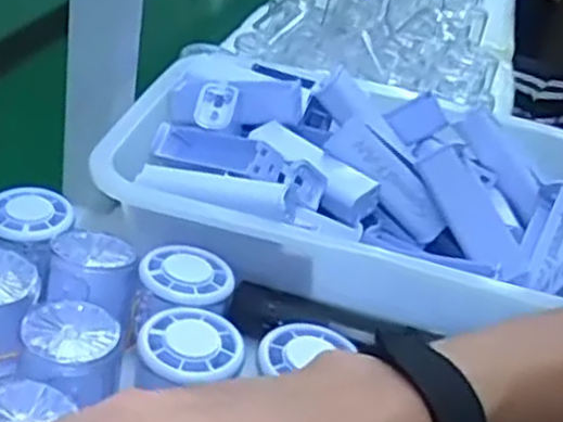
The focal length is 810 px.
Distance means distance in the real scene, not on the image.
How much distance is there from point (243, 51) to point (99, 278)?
40.8cm

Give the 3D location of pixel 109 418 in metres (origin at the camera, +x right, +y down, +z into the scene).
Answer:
(-0.058, 0.069, 0.267)

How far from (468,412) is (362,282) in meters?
0.185

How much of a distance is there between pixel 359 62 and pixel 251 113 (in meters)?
0.247

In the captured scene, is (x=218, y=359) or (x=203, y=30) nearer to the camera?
(x=218, y=359)

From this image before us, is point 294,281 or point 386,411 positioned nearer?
point 386,411

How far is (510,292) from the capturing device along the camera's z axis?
0.478 meters

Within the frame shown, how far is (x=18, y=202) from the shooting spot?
0.508m

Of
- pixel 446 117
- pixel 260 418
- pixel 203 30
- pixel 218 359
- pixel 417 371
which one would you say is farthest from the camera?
pixel 203 30

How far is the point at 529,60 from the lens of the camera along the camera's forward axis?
55.04 inches

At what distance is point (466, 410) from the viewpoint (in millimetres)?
324

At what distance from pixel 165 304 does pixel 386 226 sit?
20.3 cm

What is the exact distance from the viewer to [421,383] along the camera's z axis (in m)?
0.323

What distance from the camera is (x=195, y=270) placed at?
48.2 cm

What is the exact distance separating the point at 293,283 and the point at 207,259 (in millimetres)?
63

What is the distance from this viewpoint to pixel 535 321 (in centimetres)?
37.5

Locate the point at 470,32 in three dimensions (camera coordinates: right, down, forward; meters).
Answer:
(0.223, -0.214, 1.001)

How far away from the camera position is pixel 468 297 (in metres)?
0.483

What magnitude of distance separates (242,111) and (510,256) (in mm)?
218

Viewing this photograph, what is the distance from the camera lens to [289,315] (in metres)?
0.511

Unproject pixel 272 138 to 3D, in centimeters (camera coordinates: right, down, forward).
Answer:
(-0.7, -5.5, 61.7)

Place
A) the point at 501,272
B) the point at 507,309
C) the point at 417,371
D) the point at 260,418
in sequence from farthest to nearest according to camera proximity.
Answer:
1. the point at 501,272
2. the point at 507,309
3. the point at 417,371
4. the point at 260,418

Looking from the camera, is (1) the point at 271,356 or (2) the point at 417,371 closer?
(2) the point at 417,371
